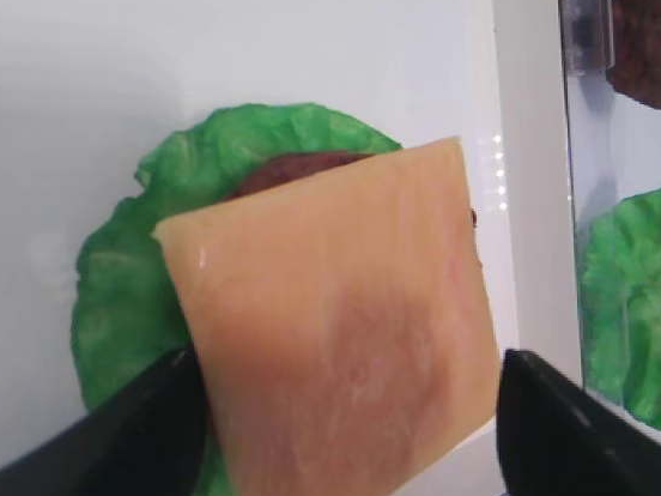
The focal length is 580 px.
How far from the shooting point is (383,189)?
5.69 inches

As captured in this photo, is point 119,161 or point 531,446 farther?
point 119,161

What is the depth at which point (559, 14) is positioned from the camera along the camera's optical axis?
21.8 centimetres

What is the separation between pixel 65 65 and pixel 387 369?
0.364 ft

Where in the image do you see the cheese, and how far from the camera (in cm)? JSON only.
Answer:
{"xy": [337, 372], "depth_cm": 13.8}

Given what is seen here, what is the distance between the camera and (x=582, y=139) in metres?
0.280

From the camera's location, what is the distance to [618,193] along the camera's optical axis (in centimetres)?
29.9

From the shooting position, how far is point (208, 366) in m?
0.123

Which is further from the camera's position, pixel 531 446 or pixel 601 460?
pixel 531 446

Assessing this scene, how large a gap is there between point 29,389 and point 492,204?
176mm

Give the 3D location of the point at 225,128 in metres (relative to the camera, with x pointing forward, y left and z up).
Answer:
(0.149, 0.026, 0.030)

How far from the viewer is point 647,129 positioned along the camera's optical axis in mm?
308

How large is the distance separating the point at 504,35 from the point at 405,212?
0.401ft

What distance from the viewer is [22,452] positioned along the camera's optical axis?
15.2 centimetres

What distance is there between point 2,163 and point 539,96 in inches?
7.30

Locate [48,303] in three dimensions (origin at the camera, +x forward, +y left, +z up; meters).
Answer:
(0.152, 0.071, -0.014)

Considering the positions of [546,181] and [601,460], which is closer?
[601,460]

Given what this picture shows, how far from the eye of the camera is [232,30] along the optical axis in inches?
6.78
